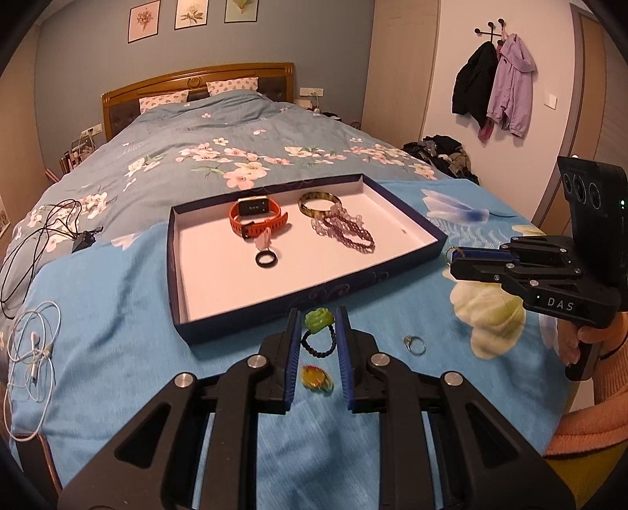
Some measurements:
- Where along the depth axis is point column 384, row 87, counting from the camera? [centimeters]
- 195.7 cm
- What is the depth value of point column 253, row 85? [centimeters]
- 161.1 cm
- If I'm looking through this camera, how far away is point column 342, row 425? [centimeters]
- 13.4 cm
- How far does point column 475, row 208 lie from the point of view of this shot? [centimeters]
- 40.4 cm
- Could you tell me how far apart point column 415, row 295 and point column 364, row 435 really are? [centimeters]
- 14.7 cm
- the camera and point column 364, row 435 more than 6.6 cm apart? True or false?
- true
